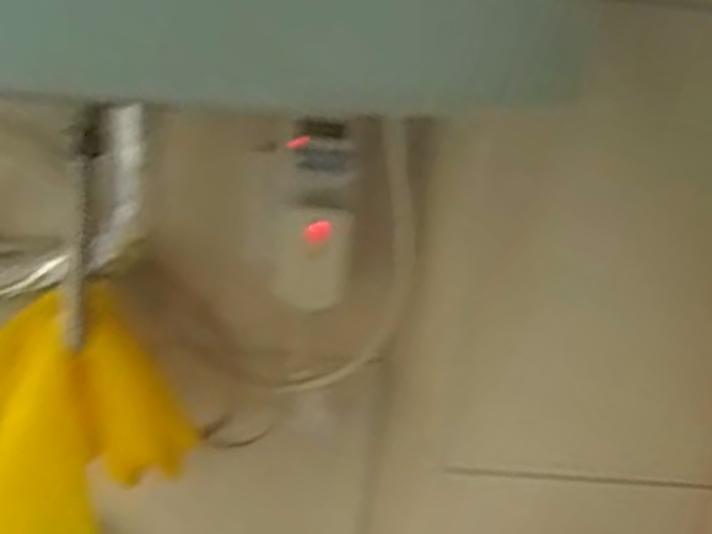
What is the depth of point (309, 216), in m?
0.655
